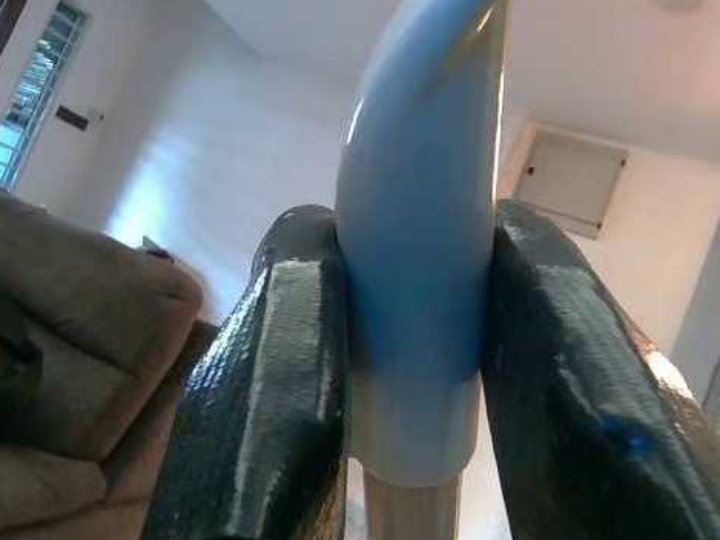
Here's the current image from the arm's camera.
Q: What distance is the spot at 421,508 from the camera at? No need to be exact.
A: 4 inches.
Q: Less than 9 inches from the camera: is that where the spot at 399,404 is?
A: Yes.
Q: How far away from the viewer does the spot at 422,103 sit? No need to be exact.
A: 3 inches.
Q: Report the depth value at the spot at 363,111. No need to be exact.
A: 3 inches.
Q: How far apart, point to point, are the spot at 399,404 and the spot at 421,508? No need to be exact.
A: 1 inch.
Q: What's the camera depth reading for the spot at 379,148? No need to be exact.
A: 3 inches.
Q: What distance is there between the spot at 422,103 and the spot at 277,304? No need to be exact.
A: 1 inch.
